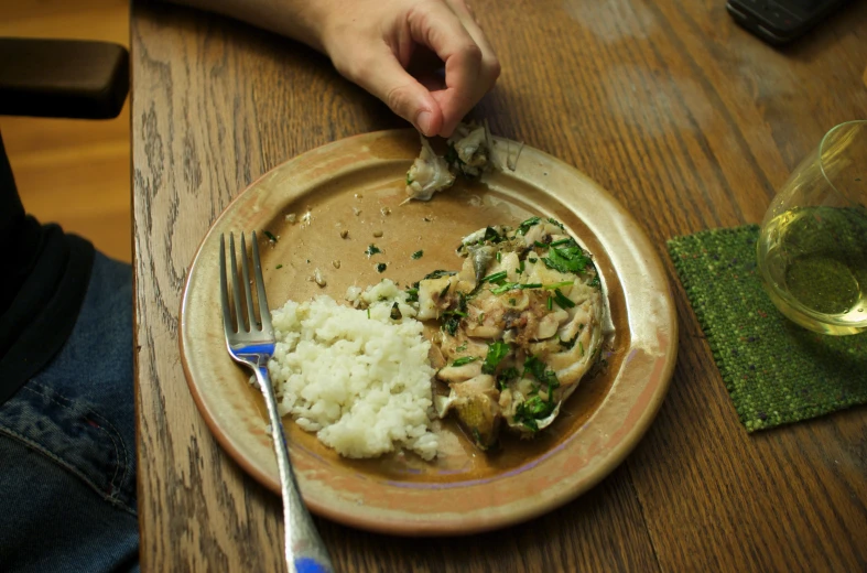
distance the piece of fish at <516, 327> to the white rice at <356, 373> = 3.4 inches
distance the point at <728, 154> to the point at <369, 199> = 9.6 inches
distance the point at <478, 482> to the point at <858, 157> = 11.0 inches
more remote of the piece of fish at <516, 327> and the point at <369, 199> = The point at <369, 199>
depth of the white rice = 18.3 inches
